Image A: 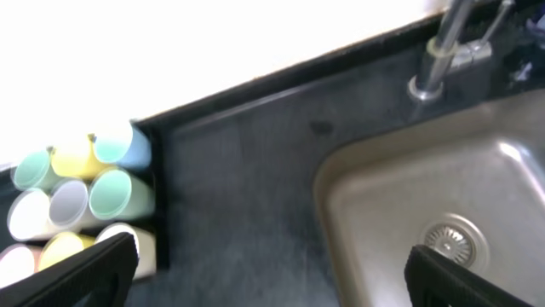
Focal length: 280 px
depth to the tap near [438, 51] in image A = 14.4 inches
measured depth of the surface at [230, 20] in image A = 14.6 inches
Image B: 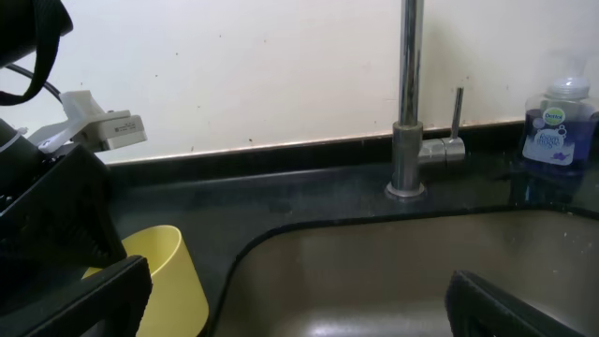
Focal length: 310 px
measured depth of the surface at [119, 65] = 17.3 inches
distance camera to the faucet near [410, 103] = 14.1 inches
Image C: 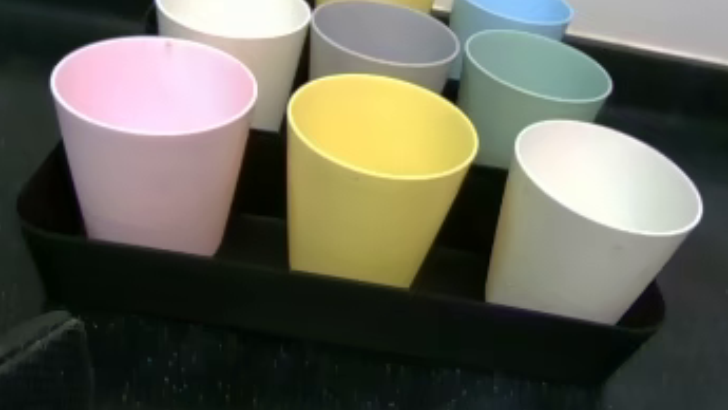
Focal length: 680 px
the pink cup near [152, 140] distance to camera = 9.4 inches
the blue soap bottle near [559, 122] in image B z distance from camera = 15.3 inches
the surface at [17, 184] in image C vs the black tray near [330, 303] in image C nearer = the black tray near [330, 303] in image C
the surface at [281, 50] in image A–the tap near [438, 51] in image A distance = 8.7 inches
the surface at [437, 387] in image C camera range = 11.3 inches
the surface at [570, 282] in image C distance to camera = 10.3 inches
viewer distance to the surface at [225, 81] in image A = 18.4 inches
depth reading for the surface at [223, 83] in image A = 18.6 inches
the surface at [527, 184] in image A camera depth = 20.6 inches
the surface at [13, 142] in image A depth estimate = 19.2 inches
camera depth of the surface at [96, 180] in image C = 10.0 inches
